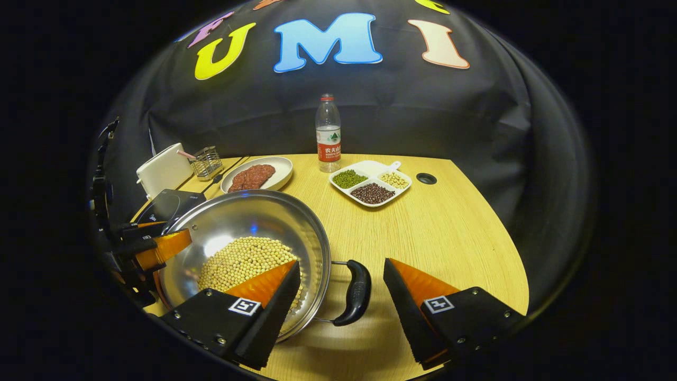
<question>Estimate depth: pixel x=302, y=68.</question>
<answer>37.2 cm</answer>
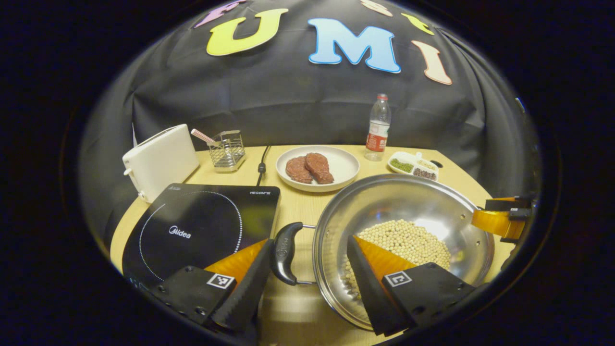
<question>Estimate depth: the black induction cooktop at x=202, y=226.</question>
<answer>17.3 cm</answer>
